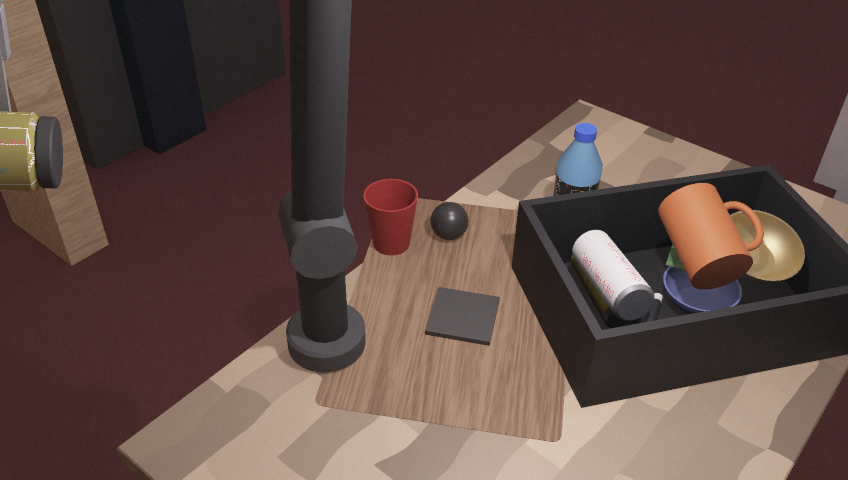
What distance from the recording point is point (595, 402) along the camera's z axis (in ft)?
3.288

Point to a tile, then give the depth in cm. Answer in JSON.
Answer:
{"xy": [463, 316], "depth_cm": 110.6}

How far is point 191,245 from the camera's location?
2175 millimetres

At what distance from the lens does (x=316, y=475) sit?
92.5 cm

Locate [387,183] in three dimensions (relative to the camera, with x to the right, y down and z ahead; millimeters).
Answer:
(-53, -82, 1201)

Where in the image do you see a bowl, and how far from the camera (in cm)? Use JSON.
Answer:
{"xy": [774, 249], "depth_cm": 111.7}

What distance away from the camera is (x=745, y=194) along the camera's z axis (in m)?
1.200

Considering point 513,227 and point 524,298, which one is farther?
point 513,227

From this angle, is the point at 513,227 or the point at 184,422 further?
the point at 513,227

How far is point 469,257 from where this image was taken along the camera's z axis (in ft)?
3.964

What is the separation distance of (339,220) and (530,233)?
0.292 m

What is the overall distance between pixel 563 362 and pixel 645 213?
0.272m

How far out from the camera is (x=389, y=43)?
10.037ft

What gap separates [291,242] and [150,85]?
5.373ft

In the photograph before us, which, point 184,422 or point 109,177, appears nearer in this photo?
point 184,422

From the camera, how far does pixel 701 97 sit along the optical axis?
110.18 inches

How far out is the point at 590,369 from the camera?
3.140 ft

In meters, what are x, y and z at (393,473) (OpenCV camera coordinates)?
(-0.034, 0.261, 0.929)

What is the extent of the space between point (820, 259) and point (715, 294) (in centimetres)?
14.0
